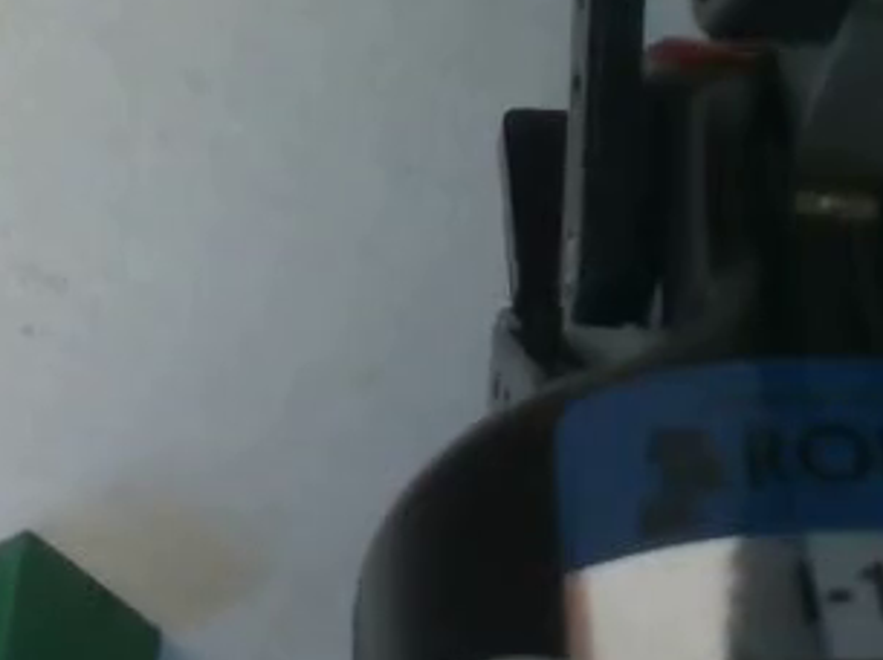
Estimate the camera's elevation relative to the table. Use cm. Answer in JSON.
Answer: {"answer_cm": 27.3}
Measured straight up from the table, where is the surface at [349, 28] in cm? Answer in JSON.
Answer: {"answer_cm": 0.0}
